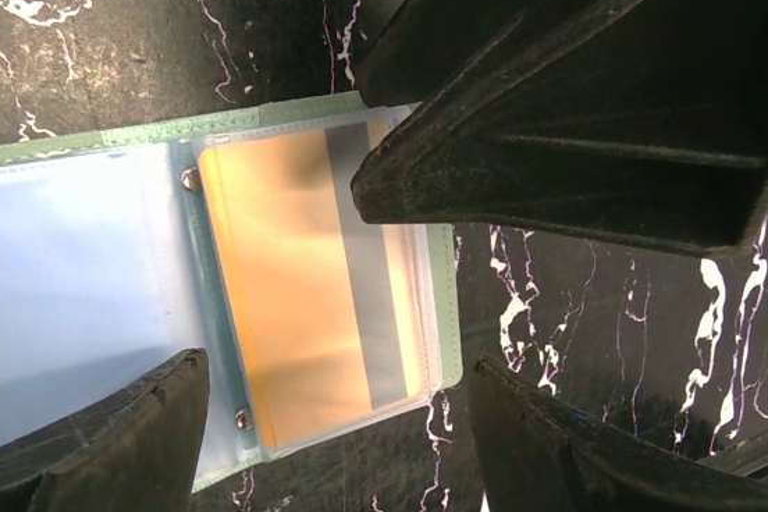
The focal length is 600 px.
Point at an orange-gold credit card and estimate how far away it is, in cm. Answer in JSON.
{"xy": [317, 269], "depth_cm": 17.0}
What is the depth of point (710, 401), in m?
0.323
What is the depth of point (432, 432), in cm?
22.4
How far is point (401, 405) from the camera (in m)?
0.193
